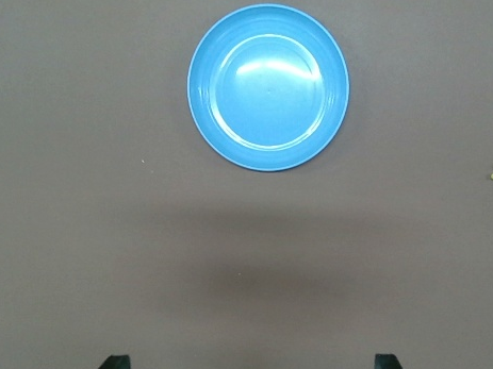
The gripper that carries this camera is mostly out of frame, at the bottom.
> Hey, is the blue plate at pixel <268, 87> within 70 cm of your fingertips right now?
[A] No
[B] Yes
B
